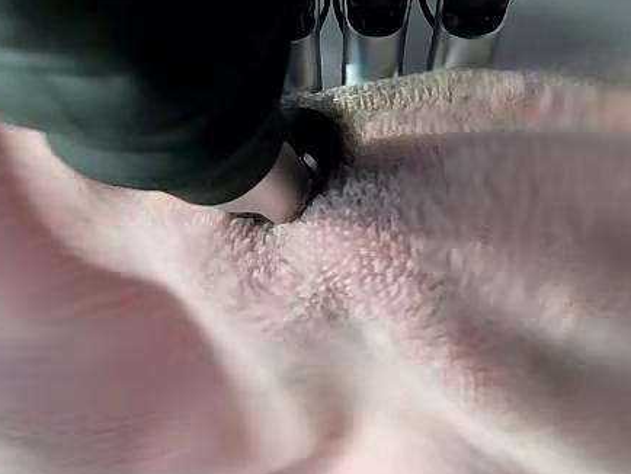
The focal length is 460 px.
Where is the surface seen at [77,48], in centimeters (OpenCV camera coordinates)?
(-2.9, -2.3, 5.6)

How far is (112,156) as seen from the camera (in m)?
0.076

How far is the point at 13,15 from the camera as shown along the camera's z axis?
2.03 inches

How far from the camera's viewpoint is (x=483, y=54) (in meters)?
0.118

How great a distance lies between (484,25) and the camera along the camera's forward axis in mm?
115

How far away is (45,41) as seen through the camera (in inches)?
2.15

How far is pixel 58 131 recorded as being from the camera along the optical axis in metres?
0.070

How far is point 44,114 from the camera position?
65 mm

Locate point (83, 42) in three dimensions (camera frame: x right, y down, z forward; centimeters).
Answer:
(-2.8, -2.3, 5.6)

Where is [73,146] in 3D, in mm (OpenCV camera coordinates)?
(-38, -14, 74)

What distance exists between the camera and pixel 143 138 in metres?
0.071

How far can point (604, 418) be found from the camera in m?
0.126
